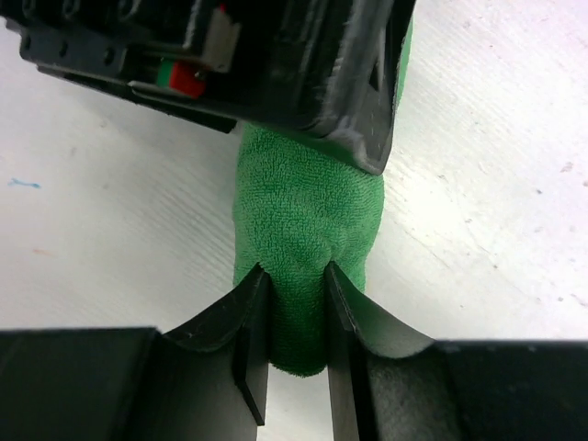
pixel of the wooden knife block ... No wooden knife block in this image
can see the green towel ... True
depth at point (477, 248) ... 20.5 centimeters
